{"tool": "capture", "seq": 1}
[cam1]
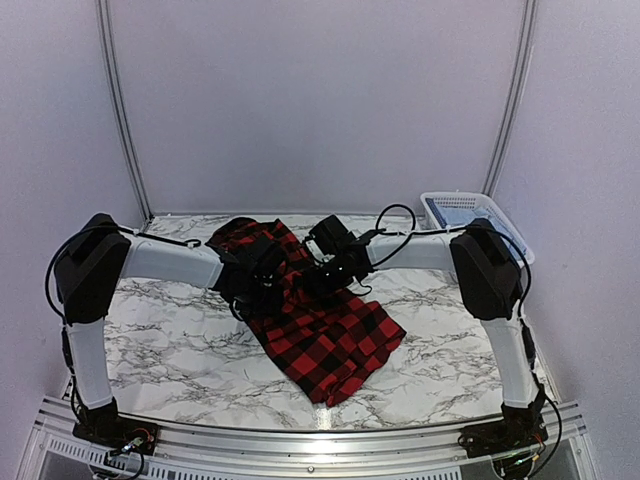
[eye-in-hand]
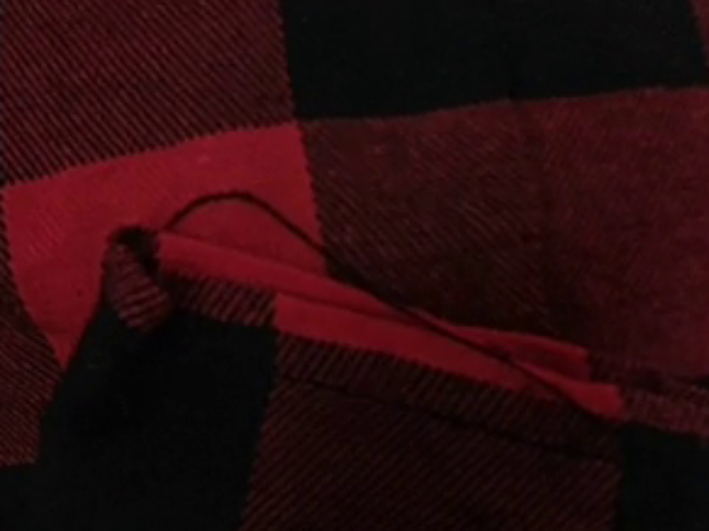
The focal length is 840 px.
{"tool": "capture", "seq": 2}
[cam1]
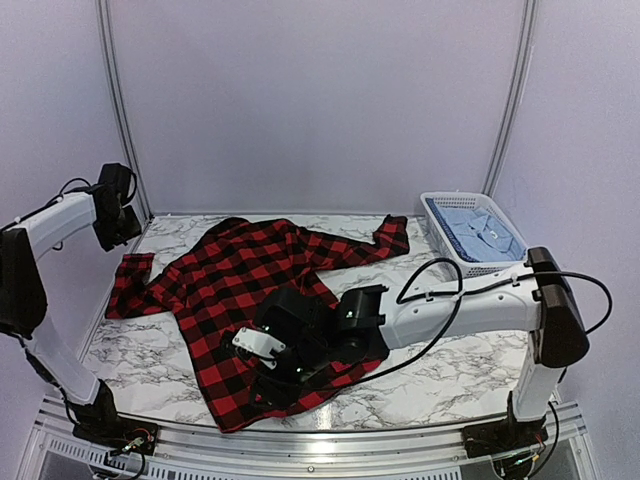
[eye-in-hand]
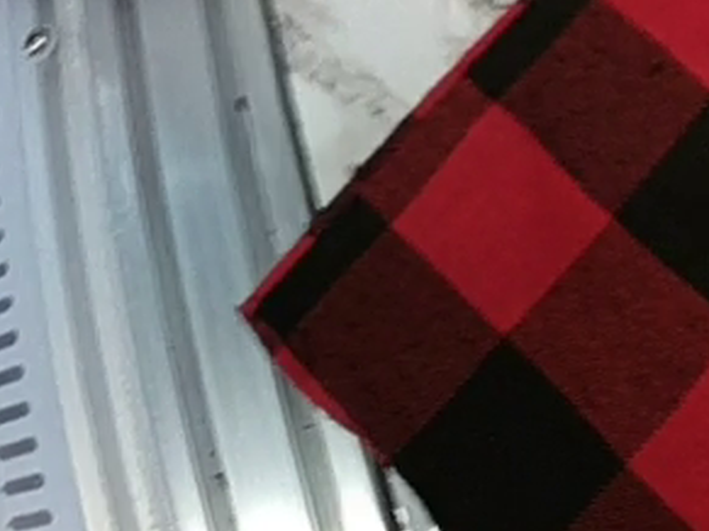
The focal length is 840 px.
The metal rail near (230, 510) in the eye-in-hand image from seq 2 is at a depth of 8.3 inches.
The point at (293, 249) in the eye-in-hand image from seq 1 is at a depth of 3.8 inches.
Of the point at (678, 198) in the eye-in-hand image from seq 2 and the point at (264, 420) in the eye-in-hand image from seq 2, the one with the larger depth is the point at (264, 420) in the eye-in-hand image from seq 2.
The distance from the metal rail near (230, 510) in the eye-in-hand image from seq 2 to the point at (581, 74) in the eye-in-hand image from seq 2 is 5.5 inches.
